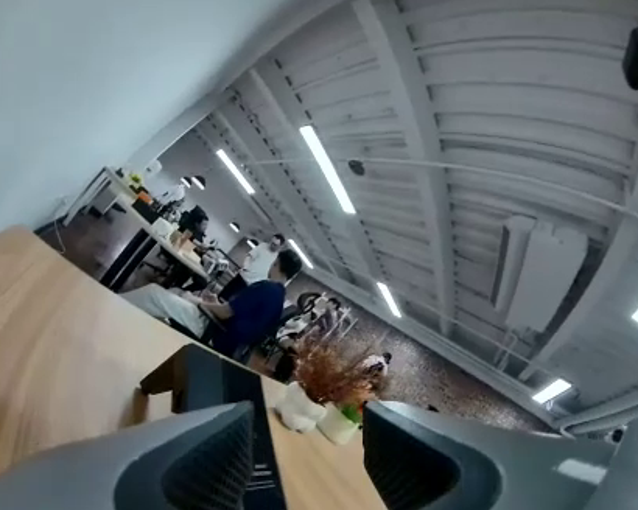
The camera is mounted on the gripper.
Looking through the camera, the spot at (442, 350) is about 423 cm away.
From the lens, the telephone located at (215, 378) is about 20 cm away.
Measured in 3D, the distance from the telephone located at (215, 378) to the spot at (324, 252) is 515 cm.
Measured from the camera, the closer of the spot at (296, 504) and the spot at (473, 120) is the spot at (296, 504).
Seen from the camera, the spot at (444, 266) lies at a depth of 296 cm.
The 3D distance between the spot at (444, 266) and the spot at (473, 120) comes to 186 cm.
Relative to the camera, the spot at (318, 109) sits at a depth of 285 cm.
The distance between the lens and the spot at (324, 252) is 534 cm.
